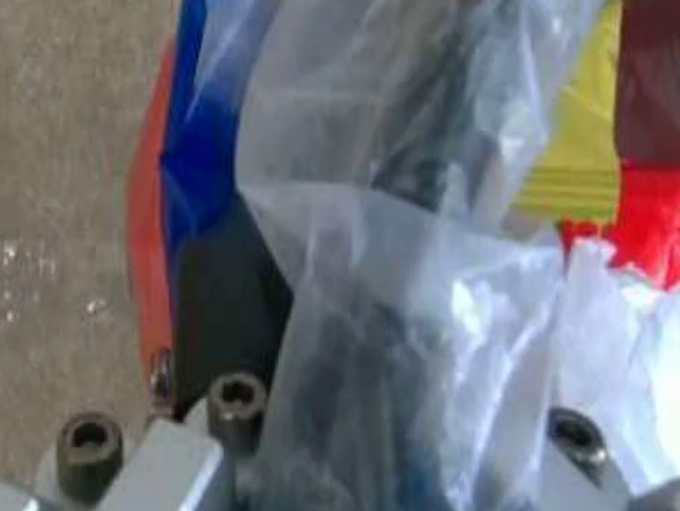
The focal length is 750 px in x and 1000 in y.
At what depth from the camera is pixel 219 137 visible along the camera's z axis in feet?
0.43

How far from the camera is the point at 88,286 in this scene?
44.3 cm

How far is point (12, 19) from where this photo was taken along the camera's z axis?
0.43 m

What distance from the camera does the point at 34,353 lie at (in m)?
0.42

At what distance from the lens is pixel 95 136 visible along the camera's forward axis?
45.2cm
